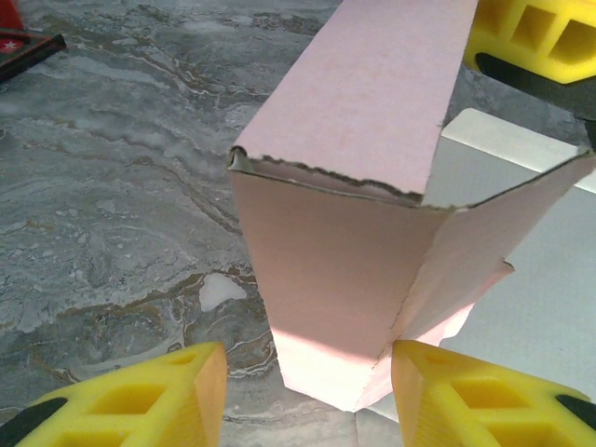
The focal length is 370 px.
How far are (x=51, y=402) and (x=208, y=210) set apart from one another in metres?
0.139

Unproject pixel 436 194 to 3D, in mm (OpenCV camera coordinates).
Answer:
(83, -19, 227)

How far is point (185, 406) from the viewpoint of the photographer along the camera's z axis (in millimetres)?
66

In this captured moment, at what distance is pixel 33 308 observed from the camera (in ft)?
0.515

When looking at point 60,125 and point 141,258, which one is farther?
point 60,125

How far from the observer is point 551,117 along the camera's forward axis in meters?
0.293

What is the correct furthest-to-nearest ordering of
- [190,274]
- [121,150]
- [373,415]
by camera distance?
[121,150]
[190,274]
[373,415]

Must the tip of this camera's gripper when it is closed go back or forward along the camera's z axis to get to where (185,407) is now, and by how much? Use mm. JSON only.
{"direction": "back", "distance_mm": 27}

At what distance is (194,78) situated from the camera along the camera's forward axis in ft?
0.822

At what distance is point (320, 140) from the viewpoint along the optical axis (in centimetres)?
5.1

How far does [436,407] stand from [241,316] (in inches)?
4.65

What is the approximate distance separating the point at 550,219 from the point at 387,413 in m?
0.168

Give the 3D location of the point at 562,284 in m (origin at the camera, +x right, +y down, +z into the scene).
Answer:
(0.150, 0.035, 0.208)

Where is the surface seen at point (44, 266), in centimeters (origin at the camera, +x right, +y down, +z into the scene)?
(-11.9, 2.0, 16.7)

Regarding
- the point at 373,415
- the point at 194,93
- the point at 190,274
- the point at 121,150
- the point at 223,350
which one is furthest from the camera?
the point at 194,93

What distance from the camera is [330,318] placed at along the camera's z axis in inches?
3.15

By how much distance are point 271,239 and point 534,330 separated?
0.186m

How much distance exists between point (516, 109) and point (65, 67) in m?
0.333

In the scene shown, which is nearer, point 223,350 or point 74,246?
point 223,350

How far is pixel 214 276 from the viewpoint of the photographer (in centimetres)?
17.8

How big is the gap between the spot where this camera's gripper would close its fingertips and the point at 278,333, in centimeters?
1.2

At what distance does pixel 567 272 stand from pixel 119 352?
0.242 meters

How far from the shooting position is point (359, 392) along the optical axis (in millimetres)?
121

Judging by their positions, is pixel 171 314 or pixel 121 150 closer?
pixel 171 314

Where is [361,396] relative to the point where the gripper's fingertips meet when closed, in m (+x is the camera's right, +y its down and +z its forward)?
(0.019, 0.025, 0.034)

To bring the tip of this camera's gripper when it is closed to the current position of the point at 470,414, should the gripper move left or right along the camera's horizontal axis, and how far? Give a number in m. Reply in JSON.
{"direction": "right", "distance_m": 0.026}

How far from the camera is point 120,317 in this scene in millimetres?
161
